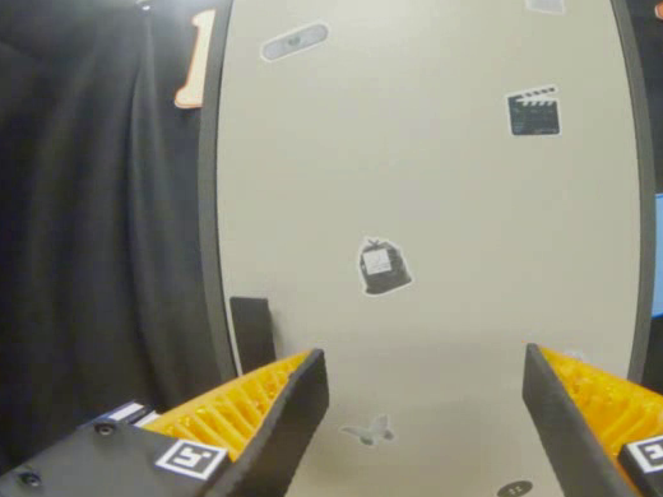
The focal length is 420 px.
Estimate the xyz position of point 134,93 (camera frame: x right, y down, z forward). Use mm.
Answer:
(-522, -410, 908)

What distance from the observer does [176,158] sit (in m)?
0.921

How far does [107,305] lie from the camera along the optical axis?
2.838ft

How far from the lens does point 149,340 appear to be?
90.6cm

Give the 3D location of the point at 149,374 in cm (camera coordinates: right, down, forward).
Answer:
(-45.3, 35.7, 90.8)

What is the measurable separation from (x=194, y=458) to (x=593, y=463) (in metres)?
0.088

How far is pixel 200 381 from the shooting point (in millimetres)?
916

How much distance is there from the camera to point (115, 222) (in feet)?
2.909

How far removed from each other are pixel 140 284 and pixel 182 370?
0.786 ft

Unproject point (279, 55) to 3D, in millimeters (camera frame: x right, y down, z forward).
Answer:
(-43, -152, 265)

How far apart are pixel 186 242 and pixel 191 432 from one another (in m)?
0.866

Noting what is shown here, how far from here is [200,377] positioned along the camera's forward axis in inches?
36.04

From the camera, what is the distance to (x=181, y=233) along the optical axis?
35.79 inches

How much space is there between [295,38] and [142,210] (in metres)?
0.757

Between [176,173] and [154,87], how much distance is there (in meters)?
0.266

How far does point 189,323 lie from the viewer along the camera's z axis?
0.908m

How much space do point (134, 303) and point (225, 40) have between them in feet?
2.674

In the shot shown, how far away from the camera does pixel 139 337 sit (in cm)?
90.7
